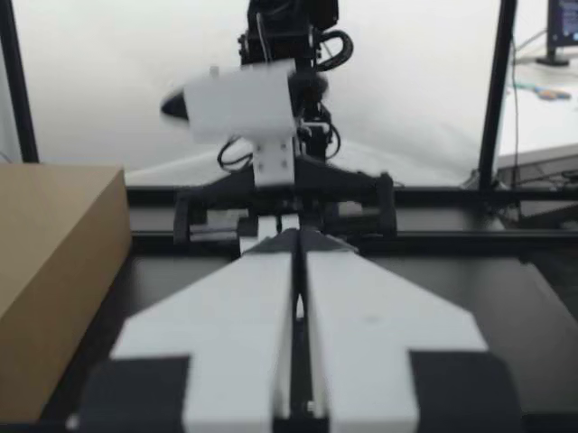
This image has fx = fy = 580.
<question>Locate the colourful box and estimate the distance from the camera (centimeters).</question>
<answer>no colourful box in this image</answer>
<question>Point to the box.</question>
<answer>x=44, y=271</answer>
